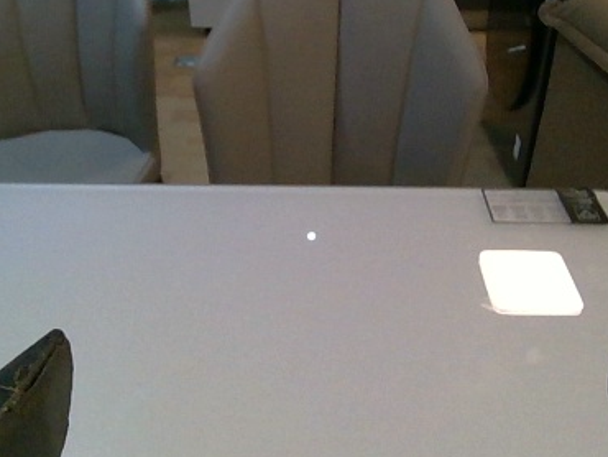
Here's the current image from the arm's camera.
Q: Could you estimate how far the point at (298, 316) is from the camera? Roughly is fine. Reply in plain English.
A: 644 mm, roughly.
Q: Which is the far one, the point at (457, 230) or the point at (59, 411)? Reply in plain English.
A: The point at (457, 230), by depth.
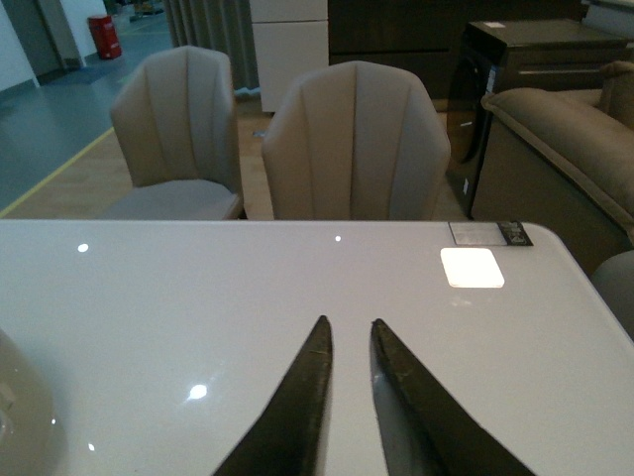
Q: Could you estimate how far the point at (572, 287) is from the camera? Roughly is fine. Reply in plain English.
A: 623 mm, roughly.
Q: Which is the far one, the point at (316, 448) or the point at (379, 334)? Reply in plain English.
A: The point at (379, 334), by depth.
